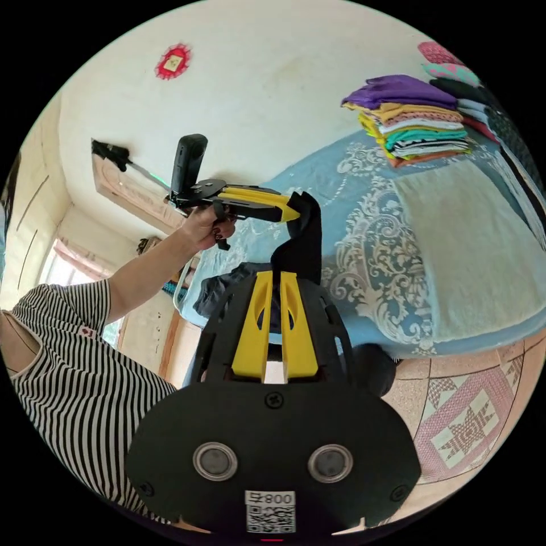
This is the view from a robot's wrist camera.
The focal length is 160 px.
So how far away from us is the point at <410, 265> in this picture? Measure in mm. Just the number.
271

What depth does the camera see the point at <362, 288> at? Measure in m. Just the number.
0.330

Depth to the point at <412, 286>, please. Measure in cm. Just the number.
25.3

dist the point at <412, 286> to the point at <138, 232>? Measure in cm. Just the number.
335.1

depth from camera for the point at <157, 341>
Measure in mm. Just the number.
2633

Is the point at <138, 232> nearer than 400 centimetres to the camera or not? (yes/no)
yes

